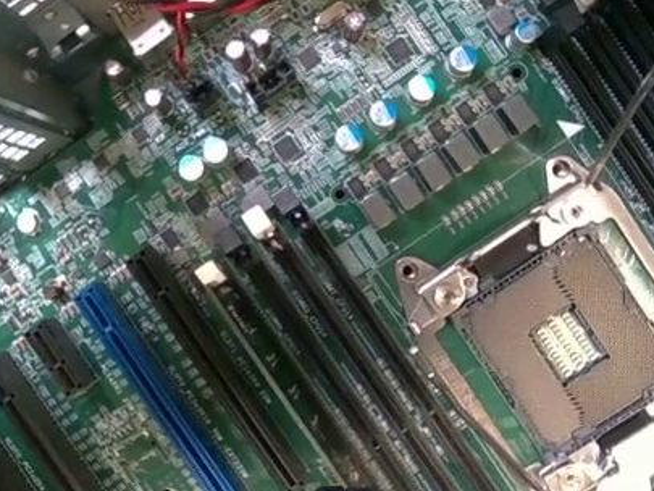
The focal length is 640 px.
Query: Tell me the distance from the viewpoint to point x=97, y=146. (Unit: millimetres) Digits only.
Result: 204
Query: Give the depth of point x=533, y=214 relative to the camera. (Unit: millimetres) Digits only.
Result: 197
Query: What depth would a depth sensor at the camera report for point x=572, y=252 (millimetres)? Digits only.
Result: 202
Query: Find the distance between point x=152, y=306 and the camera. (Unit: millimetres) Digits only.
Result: 205
